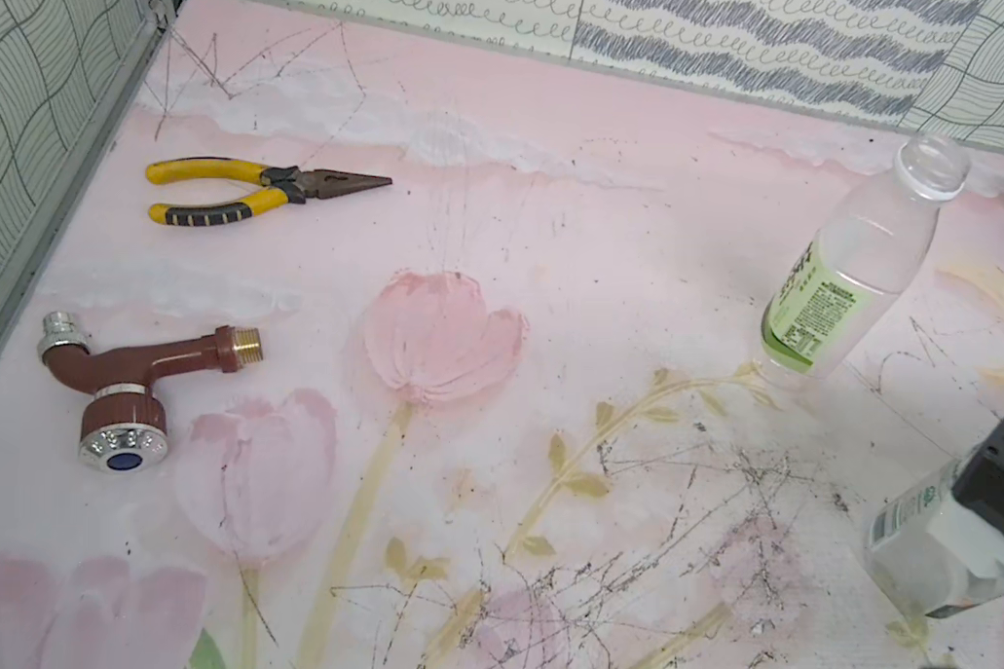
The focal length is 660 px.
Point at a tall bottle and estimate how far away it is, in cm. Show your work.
Pixel: (862, 258)
Edges: (821, 227), (905, 288)
Size in the image = sqrt((905 - 821)**2 + (288 - 227)**2) = 104 px
Real size ~ 6.3 cm
Distance from the camera = focal length * real size / size in the image = 660 * 6.3 / 104 = 40.0 cm
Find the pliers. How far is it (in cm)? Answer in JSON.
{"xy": [291, 185], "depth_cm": 48.3}
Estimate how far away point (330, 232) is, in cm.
48.6
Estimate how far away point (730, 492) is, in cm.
44.9
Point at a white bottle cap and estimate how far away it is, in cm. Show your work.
Pixel: (934, 165)
Edges: (898, 153), (965, 179)
Size in the image = sqrt((965 - 898)**2 + (179 - 153)**2) = 72 px
Real size ~ 3.9 cm
Distance from the camera = focal length * real size / size in the image = 660 * 3.9 / 72 = 35.8 cm
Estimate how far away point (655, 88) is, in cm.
69.6
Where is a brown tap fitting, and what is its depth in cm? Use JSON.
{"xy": [122, 420], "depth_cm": 33.8}
